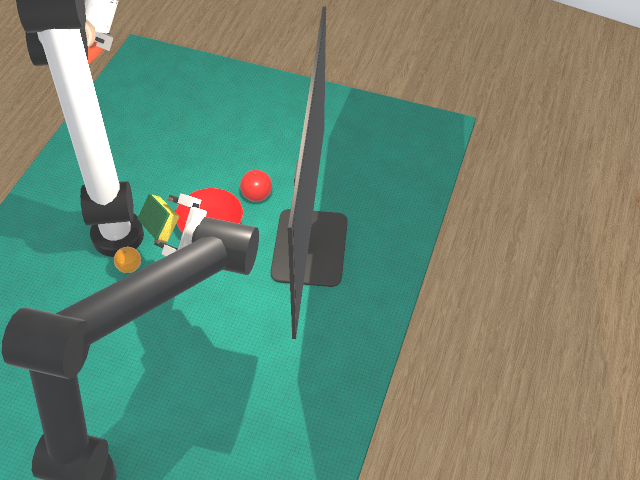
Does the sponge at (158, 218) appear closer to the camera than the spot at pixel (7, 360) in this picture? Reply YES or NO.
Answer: NO
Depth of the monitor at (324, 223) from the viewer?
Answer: approximately 6.5 feet
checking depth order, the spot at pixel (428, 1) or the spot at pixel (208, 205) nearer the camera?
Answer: the spot at pixel (208, 205)
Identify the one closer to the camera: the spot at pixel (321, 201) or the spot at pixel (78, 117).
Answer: the spot at pixel (78, 117)
